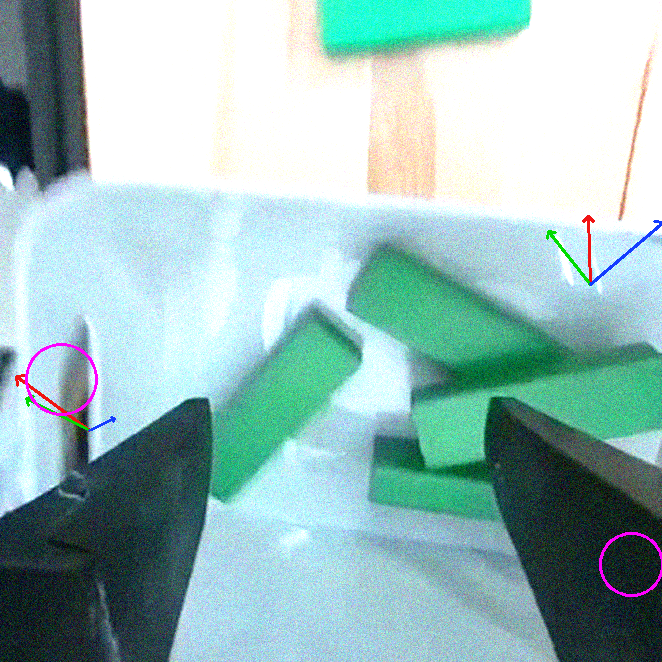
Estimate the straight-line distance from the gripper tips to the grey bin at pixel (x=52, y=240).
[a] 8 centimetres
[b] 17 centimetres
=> a
